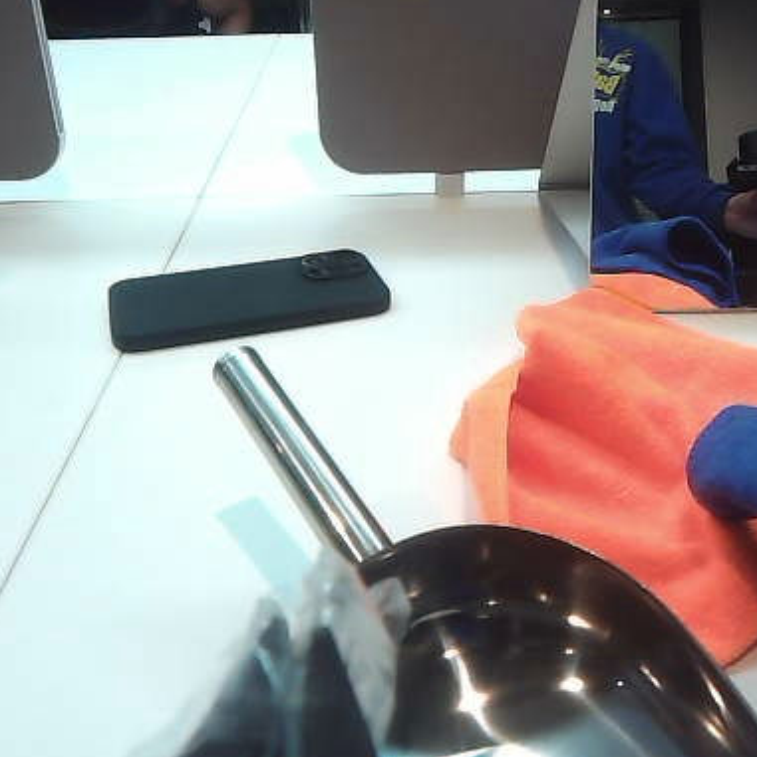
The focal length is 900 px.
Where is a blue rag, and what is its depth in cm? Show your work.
Pixel: (676, 249)
Endpoints: (604, 233), (734, 269)
Size in pixels = √((734 - 604)² + (269 - 233)²) = 135 px
Real size ≈ 7.8 cm
Depth = focal length · real size / size in pixels = 900 · 7.8 / 135 = 52.0 cm
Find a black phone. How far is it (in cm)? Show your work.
Pixel: (177, 308)
Endpoints: (111, 318), (380, 279)
Size in pixels = √((380 - 111)² + (318 - 279)²) = 272 px
Real size ≈ 16.0 cm
Depth = focal length · real size / size in pixels = 900 · 16.0 / 272 = 52.9 cm
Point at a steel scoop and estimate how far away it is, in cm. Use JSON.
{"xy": [545, 660], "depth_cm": 25.4}
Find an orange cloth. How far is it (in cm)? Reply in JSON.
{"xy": [571, 444], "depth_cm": 37.8}
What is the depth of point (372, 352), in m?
0.492
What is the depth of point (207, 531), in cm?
36.3
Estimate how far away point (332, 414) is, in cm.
43.7
